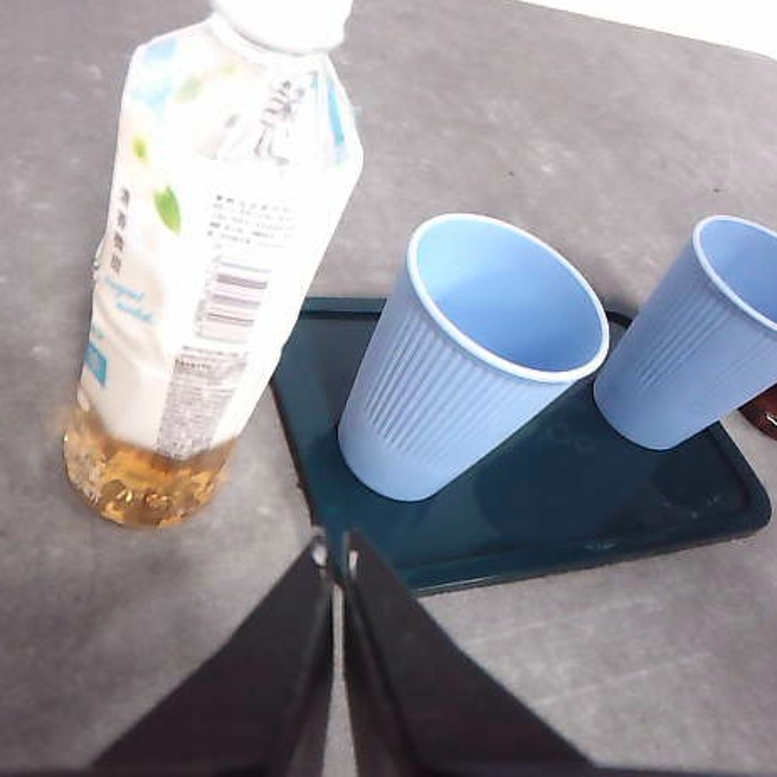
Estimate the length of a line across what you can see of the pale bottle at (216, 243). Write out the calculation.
True size ≈ 6.1 cm
Edge pixels: (106, 224), (320, 261)
Size in the image = √((320 − 106)² + (261 − 224)²) = 217 px
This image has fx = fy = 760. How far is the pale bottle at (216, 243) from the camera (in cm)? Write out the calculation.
Distance = focal length × true size ÷ size in the image = 760 × 6.1 ÷ 217 = 21.4 cm
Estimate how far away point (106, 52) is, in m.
0.489
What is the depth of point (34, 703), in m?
0.248
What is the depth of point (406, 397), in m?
0.291
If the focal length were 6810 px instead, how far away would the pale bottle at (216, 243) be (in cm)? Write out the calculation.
Distance = focal length × true size ÷ size in the image = 6810 × 6.1 ÷ 217 = 191.4 cm
